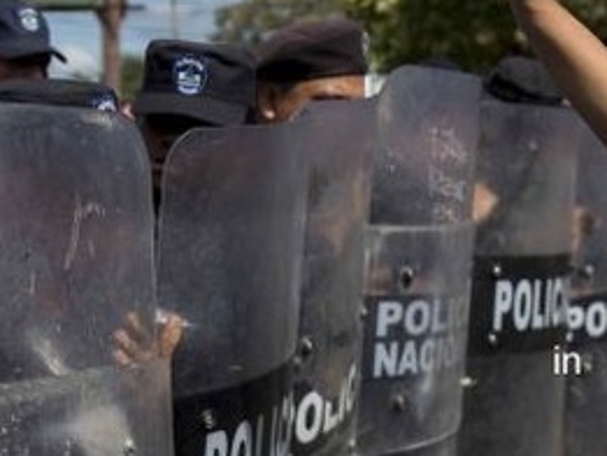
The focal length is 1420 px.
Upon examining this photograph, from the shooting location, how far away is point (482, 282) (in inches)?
126

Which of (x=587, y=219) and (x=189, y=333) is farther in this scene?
(x=587, y=219)

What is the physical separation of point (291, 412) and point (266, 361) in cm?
20

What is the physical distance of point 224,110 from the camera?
115 inches

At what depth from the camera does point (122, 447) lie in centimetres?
171

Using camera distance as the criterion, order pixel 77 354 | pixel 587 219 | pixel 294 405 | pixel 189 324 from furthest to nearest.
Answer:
1. pixel 587 219
2. pixel 294 405
3. pixel 189 324
4. pixel 77 354

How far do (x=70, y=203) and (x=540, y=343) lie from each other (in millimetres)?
1828

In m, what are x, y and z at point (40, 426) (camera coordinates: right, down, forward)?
(-0.28, 0.22, 1.63)

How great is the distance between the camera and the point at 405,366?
9.36ft

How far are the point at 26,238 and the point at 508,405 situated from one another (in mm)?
1800

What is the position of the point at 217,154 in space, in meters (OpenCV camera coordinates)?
(-0.11, -0.10, 1.98)

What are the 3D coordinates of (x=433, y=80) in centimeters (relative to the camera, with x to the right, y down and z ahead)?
(27, -30, 294)

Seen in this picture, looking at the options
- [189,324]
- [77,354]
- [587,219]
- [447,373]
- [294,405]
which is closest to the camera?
[77,354]

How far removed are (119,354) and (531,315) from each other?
1.71 metres

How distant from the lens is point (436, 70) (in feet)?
9.66

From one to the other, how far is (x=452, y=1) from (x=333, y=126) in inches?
781

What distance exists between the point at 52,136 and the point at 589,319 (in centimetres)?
219

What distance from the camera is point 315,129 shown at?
7.73 feet

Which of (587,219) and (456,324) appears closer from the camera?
(456,324)

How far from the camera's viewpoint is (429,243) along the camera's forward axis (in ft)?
9.56

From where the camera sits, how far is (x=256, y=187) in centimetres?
207

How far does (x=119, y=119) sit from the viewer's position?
1723 mm

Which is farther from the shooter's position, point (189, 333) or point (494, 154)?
point (494, 154)
